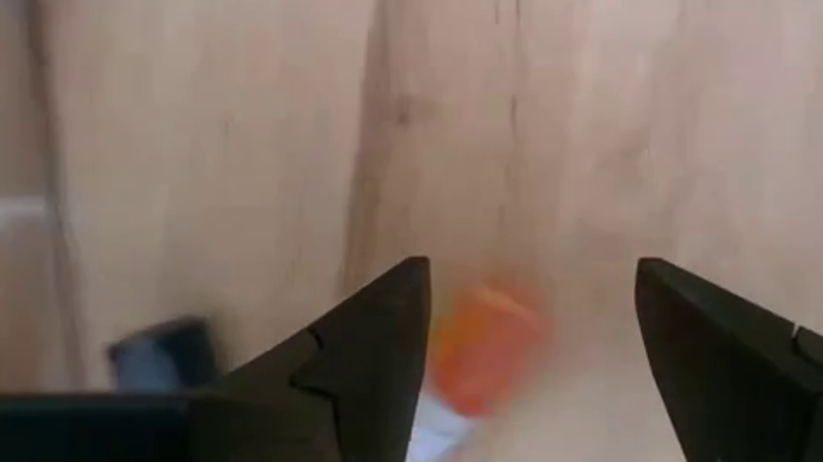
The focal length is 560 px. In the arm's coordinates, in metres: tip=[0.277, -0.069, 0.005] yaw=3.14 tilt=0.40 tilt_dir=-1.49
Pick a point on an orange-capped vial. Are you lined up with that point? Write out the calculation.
Orange-capped vial: at (480, 349)
Going straight down, the gripper lands at: (533, 277)
Gap right in the image ~ -0.012 m
Gap up in the image ~ -0.016 m
Image right, in the arm's axes = (cos(yaw), sin(yaw)) = (cos(3.14), sin(3.14)) = (-1.000, 0.002)
Image up, in the arm's axes = (-sin(yaw), cos(yaw)) = (-0.002, -1.000)
Move = gap right * image right + gap up * image up = -0.012 * (-1.000, 0.002) + (-0.016) * (-0.002, -1.000) = (0.012, 0.016) m
Target = tip + move = (0.277, -0.069) + (0.012, 0.016) = (0.289, -0.053) m
Length of the move = sqrt(0.012**2 + 0.016**2) = 0.02000 m
Lined up (within 0.02 m)? 0.02000 >= 0.02, so no
